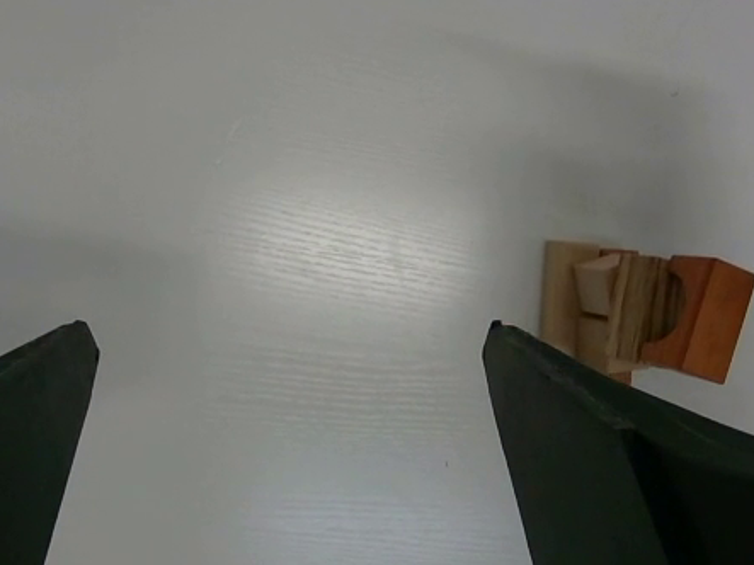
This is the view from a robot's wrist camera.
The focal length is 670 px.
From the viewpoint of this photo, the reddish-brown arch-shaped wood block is 33.2 centimeters away.
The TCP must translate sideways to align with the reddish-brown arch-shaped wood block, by 20.1 centimeters right.
